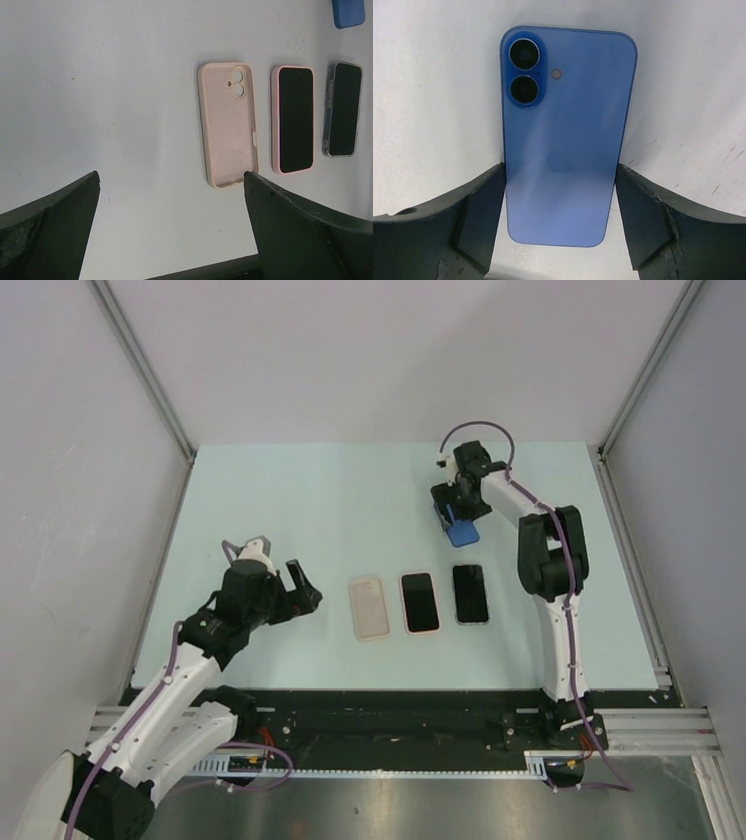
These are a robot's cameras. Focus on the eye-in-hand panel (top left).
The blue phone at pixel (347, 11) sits 42.7 cm from the gripper's fingertips.
